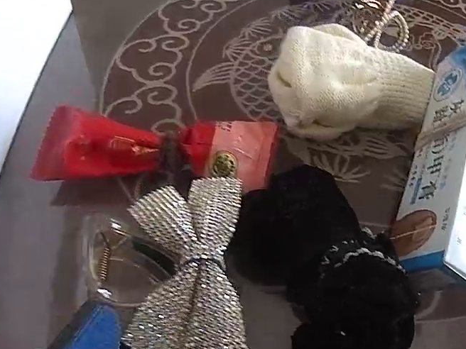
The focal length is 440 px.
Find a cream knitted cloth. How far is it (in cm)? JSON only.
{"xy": [329, 84], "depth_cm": 20.5}
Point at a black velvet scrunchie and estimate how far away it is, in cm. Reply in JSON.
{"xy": [302, 237], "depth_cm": 16.5}
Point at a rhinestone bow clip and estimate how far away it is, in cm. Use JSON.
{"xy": [187, 320], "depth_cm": 14.6}
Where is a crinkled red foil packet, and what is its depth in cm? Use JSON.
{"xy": [81, 145], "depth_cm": 19.3}
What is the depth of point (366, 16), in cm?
25.5
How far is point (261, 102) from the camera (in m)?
0.252
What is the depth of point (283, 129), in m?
0.241
